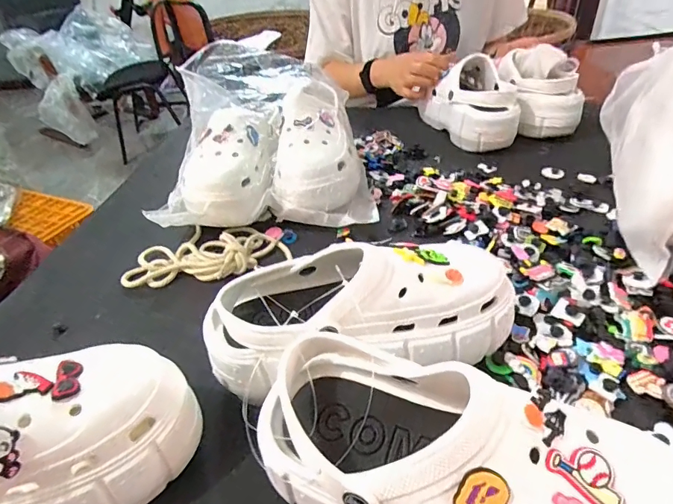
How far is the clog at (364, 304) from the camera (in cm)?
35.8
